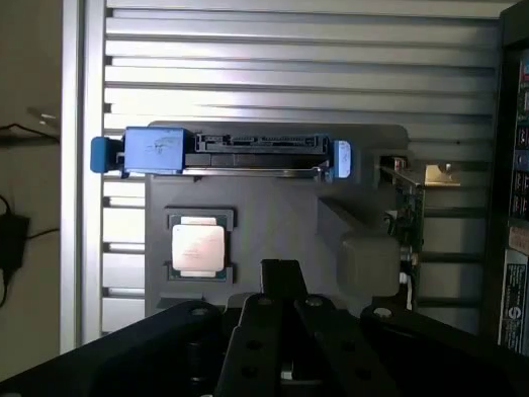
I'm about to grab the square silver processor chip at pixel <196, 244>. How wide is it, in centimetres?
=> 4.1
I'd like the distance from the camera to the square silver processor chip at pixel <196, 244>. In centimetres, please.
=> 31.9
